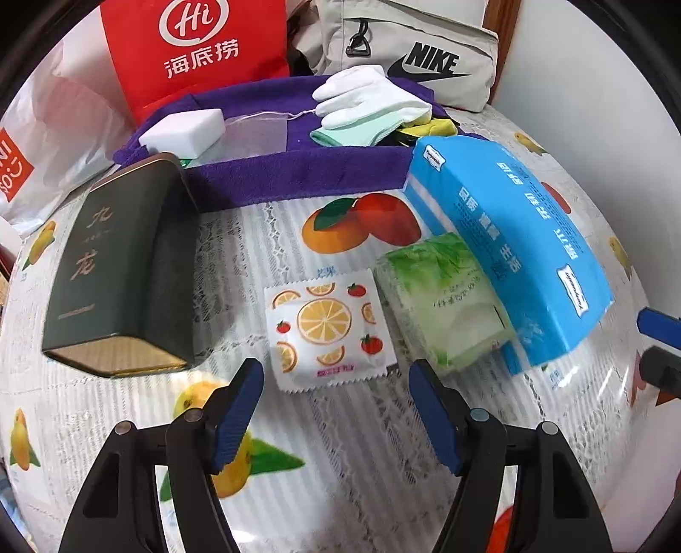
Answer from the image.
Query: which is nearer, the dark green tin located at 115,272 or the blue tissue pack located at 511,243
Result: It's the dark green tin.
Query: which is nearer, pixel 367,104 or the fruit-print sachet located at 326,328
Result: It's the fruit-print sachet located at 326,328.
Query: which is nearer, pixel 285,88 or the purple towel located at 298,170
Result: It's the purple towel located at 298,170.
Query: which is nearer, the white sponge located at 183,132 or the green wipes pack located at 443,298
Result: It's the green wipes pack.
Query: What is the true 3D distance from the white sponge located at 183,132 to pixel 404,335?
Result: They're about 23.7 cm apart.
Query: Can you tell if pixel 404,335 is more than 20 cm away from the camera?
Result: no
